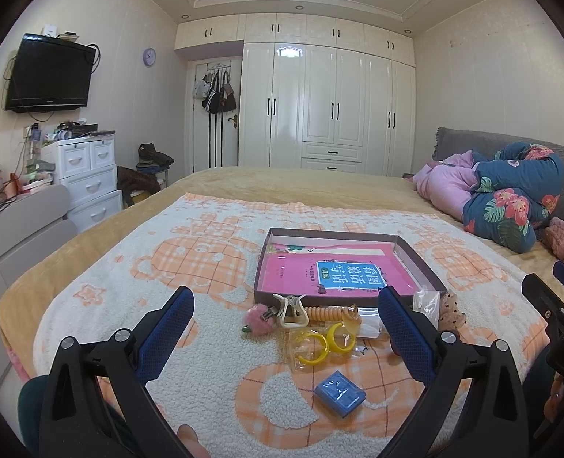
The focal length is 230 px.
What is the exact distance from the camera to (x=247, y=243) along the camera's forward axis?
0.49 meters

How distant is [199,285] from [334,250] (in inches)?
11.23

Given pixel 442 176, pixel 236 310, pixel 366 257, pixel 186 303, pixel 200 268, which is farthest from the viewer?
pixel 442 176

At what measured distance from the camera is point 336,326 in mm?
234

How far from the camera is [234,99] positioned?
2.81m

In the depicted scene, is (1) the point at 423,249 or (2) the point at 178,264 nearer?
(2) the point at 178,264

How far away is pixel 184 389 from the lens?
0.17m

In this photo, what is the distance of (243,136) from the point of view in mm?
2643

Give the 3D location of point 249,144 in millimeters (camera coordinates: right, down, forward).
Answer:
(-411, -1064, 2680)

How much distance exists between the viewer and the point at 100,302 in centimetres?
24.8

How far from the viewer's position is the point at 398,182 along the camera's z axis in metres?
1.65

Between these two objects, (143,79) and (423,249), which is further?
(143,79)

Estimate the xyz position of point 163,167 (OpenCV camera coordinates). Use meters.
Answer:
(-1.262, -0.659, 2.109)

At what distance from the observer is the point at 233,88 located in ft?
9.06

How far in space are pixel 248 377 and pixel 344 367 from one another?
0.349 ft

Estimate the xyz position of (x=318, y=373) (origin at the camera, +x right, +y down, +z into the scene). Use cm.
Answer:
(3.9, 15.5, 20.5)

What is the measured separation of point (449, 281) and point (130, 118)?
8.639 feet

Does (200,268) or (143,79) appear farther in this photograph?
(143,79)

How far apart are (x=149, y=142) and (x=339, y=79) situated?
245.7cm

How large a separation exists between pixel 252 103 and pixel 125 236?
2.56m

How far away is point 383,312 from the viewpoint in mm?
99

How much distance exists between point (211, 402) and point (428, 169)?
148.3cm

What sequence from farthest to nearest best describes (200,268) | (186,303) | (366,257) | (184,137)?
(184,137) → (366,257) → (200,268) → (186,303)
